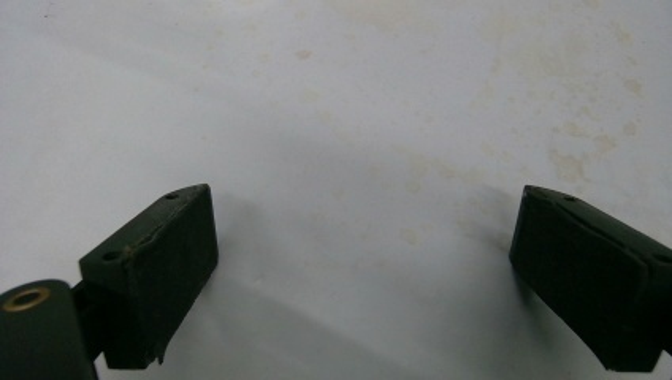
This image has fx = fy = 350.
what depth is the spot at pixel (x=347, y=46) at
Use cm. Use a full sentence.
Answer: Looking through the camera, the spot at pixel (x=347, y=46) is about 13.7 cm away.
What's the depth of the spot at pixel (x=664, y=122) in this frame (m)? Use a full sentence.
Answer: The estimated depth of the spot at pixel (x=664, y=122) from the camera is 0.123 m.
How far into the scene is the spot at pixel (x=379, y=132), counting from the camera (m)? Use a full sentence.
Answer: The spot at pixel (x=379, y=132) appears at a camera distance of 0.119 m.
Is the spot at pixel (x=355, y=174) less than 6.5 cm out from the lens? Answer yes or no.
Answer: No.
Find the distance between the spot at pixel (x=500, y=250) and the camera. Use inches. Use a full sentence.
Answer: The depth of the spot at pixel (x=500, y=250) is 4.0 in.
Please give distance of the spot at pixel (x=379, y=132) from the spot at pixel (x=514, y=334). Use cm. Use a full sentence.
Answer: From the spot at pixel (x=379, y=132) to the spot at pixel (x=514, y=334) it is 7.3 cm.
